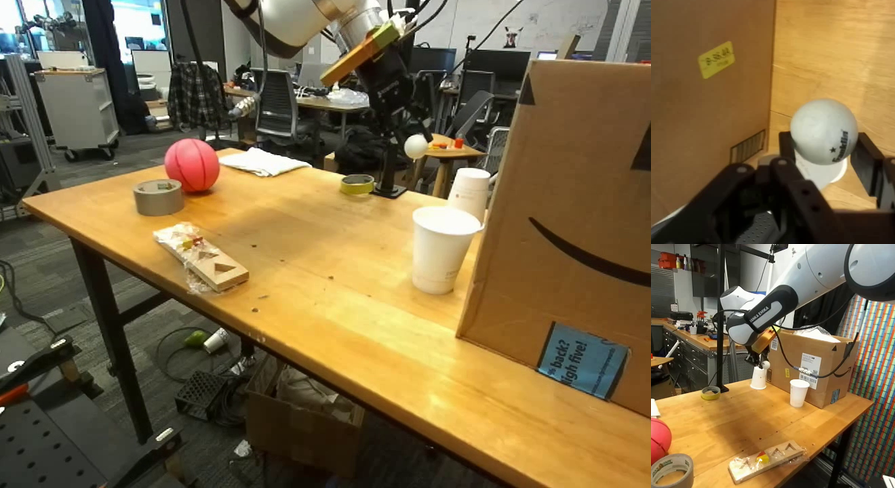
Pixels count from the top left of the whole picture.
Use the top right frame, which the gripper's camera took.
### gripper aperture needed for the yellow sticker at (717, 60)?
Something like 0.025 meters.

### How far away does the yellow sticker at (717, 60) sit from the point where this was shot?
The yellow sticker at (717, 60) sits about 0.287 meters away.

